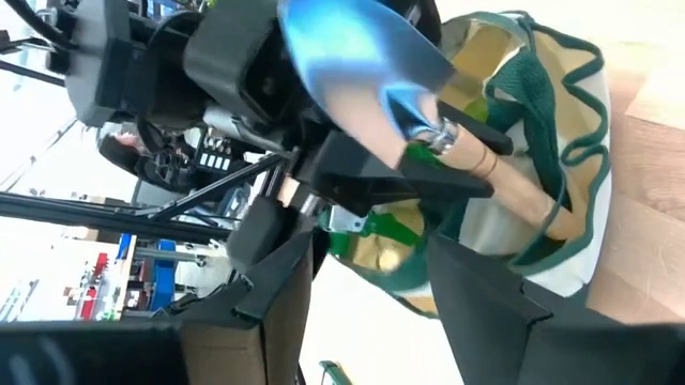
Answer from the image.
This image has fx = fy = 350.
whats the distance to the wooden-handled silver trowel located at (364,64) from the gripper fingers
Answer:
Something like 6.6 cm.
